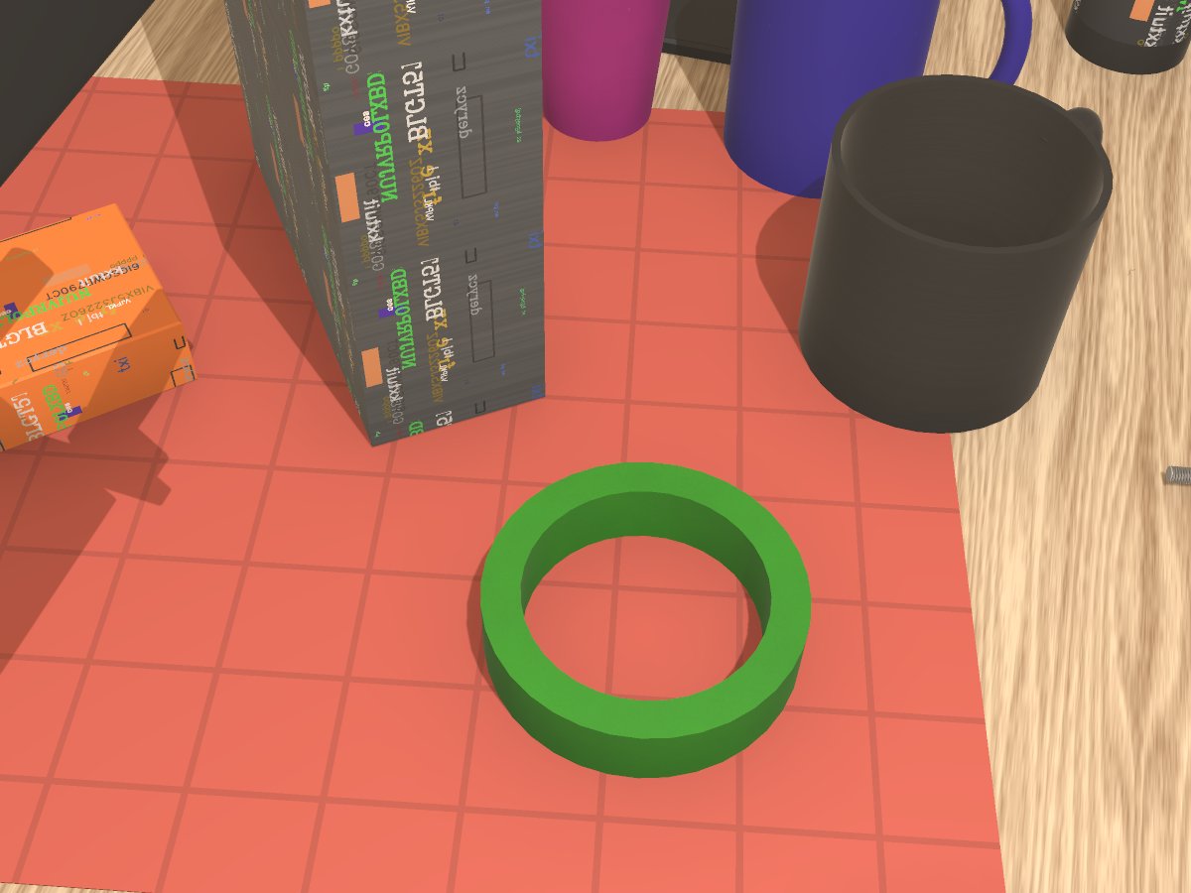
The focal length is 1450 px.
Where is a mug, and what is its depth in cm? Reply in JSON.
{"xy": [935, 299], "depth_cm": 46.4}
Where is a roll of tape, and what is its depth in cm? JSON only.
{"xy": [627, 723], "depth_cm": 40.9}
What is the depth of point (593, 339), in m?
0.538
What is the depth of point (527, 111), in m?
0.420
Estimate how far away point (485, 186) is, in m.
0.435
